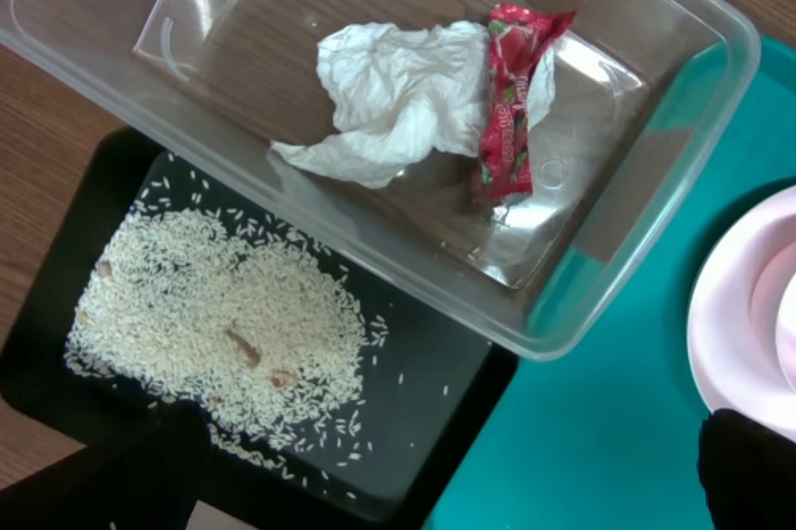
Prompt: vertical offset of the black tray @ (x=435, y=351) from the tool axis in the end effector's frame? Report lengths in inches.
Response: Down 5.5 in.

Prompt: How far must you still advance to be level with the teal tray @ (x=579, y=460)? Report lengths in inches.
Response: 7.2 in.

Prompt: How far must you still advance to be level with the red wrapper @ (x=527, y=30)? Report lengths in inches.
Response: 10.0 in.

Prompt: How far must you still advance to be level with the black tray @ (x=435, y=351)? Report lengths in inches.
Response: 8.1 in.

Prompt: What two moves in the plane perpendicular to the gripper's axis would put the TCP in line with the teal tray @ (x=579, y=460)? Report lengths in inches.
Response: Right 3.3 in and down 8.5 in.

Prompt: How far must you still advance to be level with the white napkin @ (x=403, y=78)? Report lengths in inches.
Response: 8.7 in.

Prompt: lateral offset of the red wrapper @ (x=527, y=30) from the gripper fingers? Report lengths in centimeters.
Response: Right 4.1 cm.

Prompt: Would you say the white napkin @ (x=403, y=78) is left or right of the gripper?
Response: Left.

